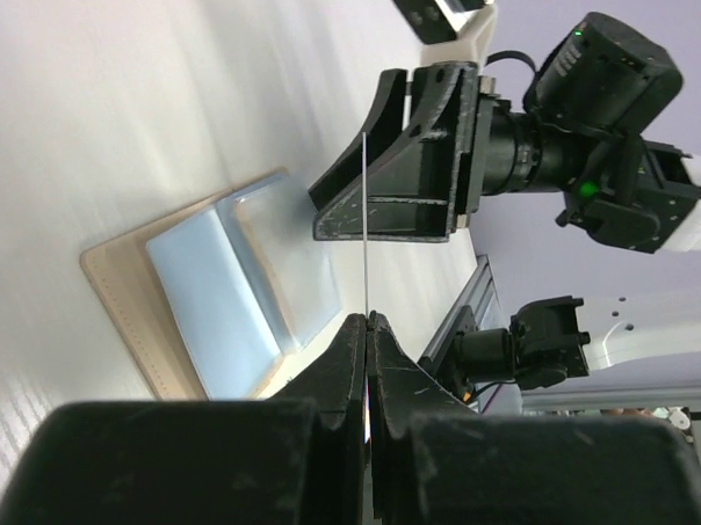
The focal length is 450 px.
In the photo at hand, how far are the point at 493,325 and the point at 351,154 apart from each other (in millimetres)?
552

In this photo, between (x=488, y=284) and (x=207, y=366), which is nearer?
(x=207, y=366)

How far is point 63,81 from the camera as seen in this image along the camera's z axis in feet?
0.616

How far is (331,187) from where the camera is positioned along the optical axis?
29.0 centimetres

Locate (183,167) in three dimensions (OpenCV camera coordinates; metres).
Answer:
(-0.085, -0.049, 0.235)

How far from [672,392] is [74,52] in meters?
0.918

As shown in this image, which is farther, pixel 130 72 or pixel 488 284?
pixel 488 284

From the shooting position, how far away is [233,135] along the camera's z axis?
0.900 feet

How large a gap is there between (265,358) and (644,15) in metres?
0.713

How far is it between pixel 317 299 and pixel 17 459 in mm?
178

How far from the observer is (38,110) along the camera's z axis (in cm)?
17.7

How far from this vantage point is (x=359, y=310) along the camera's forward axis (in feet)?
1.224

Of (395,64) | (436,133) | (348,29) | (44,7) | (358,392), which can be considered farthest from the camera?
(395,64)

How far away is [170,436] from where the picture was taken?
0.109ft

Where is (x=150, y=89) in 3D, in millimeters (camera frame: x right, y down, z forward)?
(-99, -85, 226)

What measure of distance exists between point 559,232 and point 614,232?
1.586 feet

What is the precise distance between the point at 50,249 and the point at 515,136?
0.260 meters

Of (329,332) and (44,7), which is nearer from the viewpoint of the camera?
(44,7)

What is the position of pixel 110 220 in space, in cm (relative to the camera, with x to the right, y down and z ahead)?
(-10.2, -1.8, 19.5)

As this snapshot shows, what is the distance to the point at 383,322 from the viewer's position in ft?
0.445

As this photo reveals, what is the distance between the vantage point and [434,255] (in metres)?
0.572

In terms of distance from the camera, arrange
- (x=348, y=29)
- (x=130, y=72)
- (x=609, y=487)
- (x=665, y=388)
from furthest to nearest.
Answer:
(x=665, y=388) → (x=348, y=29) → (x=130, y=72) → (x=609, y=487)

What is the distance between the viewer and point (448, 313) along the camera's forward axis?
579mm
